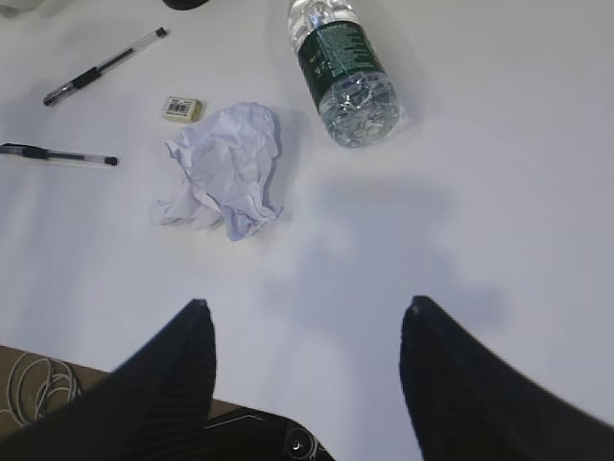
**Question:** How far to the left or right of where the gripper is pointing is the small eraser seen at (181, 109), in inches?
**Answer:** 4.2 inches left

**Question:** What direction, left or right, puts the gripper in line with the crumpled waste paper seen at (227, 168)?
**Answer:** left

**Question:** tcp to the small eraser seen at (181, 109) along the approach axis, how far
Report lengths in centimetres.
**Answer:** 34.3 centimetres

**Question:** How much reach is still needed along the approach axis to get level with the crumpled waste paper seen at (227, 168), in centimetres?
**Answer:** 23.7 centimetres

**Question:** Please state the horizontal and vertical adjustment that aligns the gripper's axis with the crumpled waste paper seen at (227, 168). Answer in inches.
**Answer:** 2.1 inches left, then 1.7 inches down

